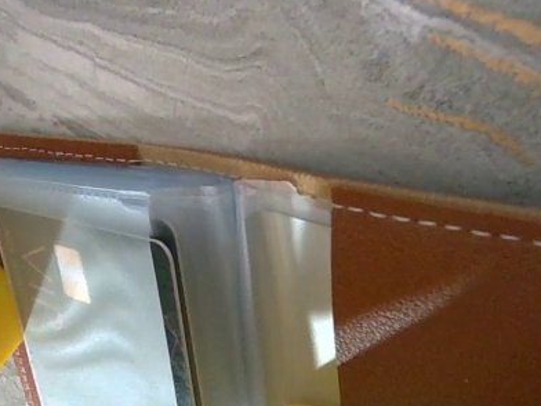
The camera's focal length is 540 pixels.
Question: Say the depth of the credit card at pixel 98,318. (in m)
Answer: About 0.103 metres.

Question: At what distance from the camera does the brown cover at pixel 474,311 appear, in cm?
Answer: Approximately 6.7 centimetres.

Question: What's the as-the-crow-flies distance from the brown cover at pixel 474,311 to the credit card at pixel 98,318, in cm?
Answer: Roughly 7.0 centimetres in a straight line.

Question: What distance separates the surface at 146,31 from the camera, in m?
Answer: Its depth is about 0.090 metres.

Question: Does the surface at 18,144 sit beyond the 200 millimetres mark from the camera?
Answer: no

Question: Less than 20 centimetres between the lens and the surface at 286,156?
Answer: yes

